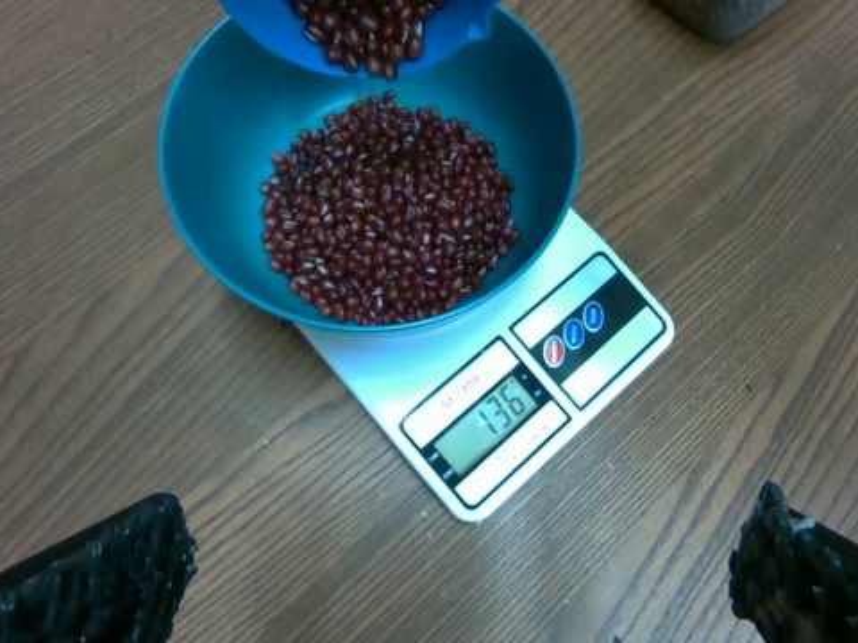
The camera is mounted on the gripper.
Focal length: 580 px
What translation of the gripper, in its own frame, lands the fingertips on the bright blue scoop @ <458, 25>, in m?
0.005 meters to the left, 0.076 meters up, 0.141 meters forward
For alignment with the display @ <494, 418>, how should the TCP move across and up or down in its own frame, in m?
0.010 meters to the right, 0.096 meters down
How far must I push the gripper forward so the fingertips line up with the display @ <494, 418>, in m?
0.166 meters
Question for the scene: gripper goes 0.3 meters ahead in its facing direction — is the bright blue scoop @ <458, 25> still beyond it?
No
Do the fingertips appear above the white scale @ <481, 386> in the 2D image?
No
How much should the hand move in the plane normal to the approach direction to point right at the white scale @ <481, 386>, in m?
0.004 meters to the right, 0.083 meters down
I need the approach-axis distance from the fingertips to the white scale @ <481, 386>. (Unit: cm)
17.5 centimeters
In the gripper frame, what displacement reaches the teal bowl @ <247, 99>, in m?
0.106 meters to the left, 0.048 meters up, 0.217 meters forward
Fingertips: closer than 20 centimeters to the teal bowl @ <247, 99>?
No
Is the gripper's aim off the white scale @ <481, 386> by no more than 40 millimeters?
No
